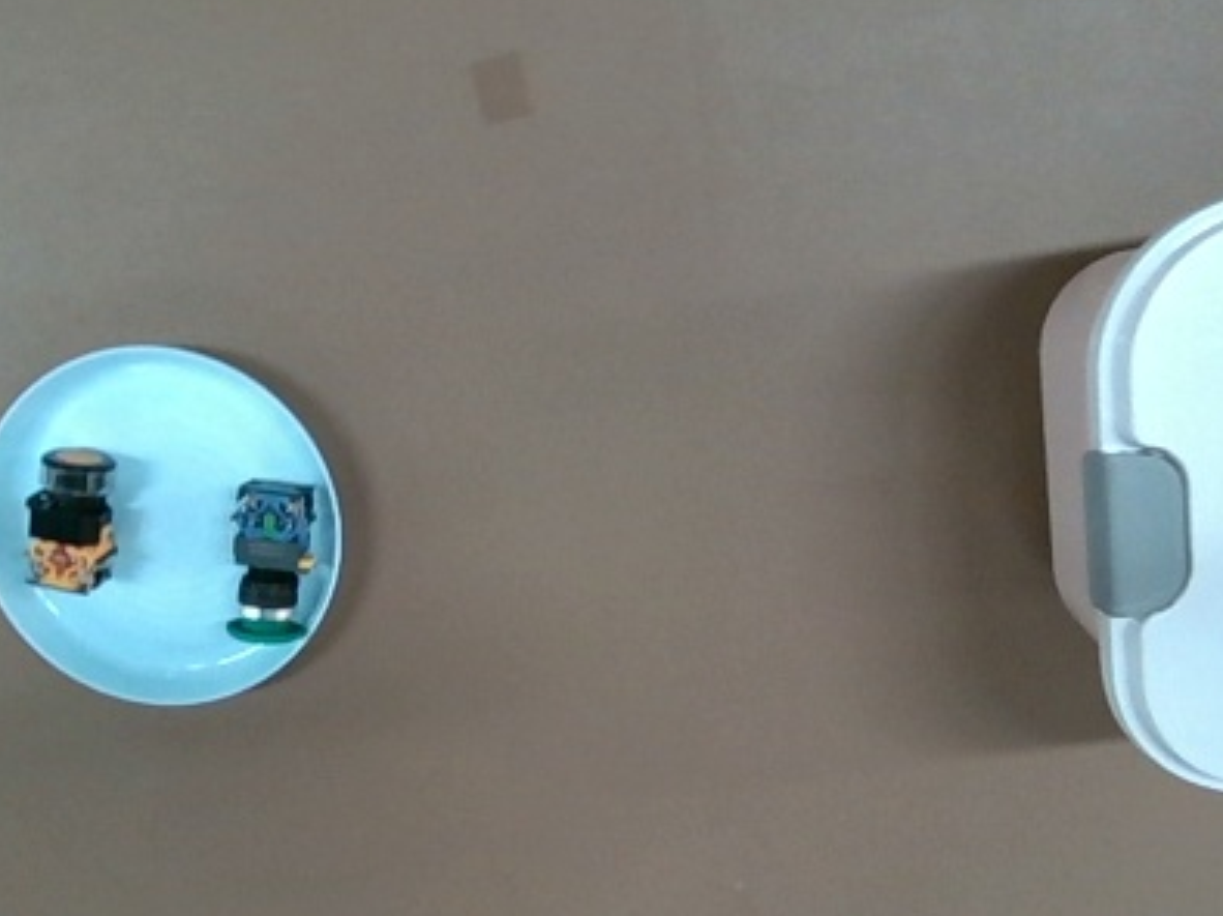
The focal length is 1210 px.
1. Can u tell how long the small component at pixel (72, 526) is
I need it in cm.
7.1 cm.
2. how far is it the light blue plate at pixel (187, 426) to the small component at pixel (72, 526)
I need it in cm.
7.3 cm.
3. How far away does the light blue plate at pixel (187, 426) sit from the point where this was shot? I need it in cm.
60.5 cm.
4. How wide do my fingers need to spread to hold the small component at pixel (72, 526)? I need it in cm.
4.0 cm.
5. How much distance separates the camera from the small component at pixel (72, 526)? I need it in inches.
23.1 in.
